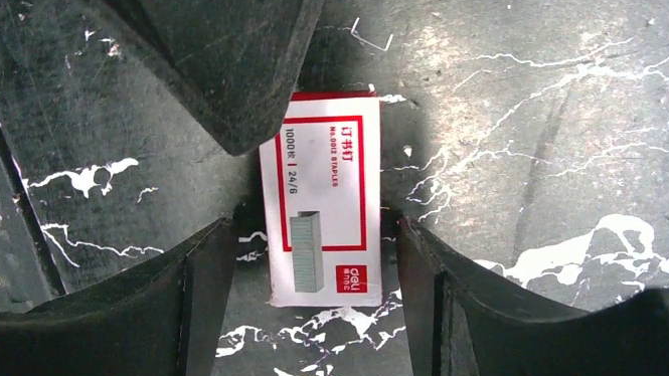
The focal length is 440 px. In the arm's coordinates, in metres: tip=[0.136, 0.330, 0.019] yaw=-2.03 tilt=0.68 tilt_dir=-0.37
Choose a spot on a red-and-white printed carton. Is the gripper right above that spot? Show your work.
Red-and-white printed carton: at (319, 159)
Spot straight below the gripper: (313, 227)
Offset right in the picture ≈ 0.002 m
Offset up in the picture ≈ 0.025 m
Picture right, in the arm's axes = (cos(yaw), sin(yaw)) = (cos(-2.03), sin(-2.03)) = (-0.443, -0.896)
Picture up, in the arm's axes = (-sin(yaw), cos(yaw)) = (0.896, -0.443)
Move = offset right × picture right + offset up × picture up = 0.002 × (-0.443, -0.896) + 0.025 × (0.896, -0.443) = (0.022, -0.013) m
New position = tip + move = (0.136, 0.330) + (0.022, -0.013) = (0.158, 0.317) m
Distance to move = √(0.022² + (-0.013)²) = 0.026 m
Lined up (within 0.02 m)? 0.026 ≥ 0.02, so no
